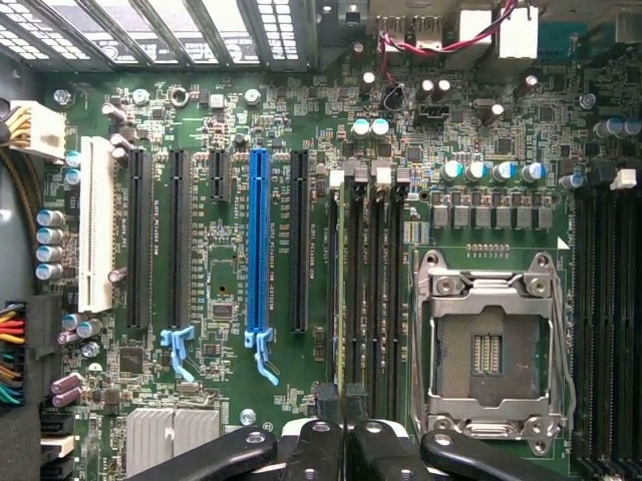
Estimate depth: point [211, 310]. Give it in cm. I'd estimate 20.4 cm.
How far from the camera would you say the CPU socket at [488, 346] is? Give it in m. About 0.198 m.
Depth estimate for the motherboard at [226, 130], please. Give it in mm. Maybe 204 mm.
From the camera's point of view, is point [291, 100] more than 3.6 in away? yes
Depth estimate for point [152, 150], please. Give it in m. Point [152, 150] sits about 0.205 m away.
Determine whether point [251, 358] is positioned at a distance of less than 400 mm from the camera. yes
